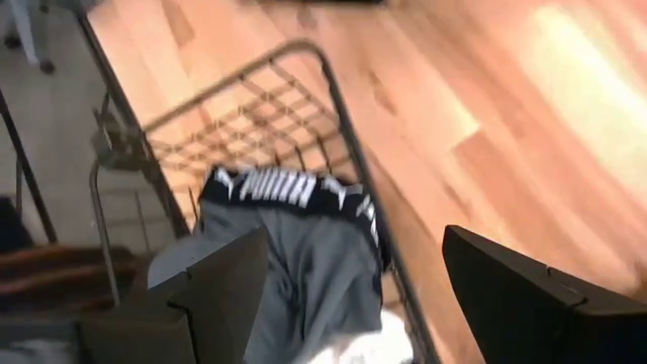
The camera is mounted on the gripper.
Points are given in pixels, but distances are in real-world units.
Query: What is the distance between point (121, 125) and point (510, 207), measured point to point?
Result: 454 mm
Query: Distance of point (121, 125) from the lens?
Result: 421 mm
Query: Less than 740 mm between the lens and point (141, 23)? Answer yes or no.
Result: yes
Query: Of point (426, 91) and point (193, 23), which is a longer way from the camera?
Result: point (193, 23)
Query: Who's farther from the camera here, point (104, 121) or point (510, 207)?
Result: point (104, 121)
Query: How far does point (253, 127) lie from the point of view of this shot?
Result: 357 mm
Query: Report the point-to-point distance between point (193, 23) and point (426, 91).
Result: 298 mm
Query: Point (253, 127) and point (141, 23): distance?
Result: 238 mm
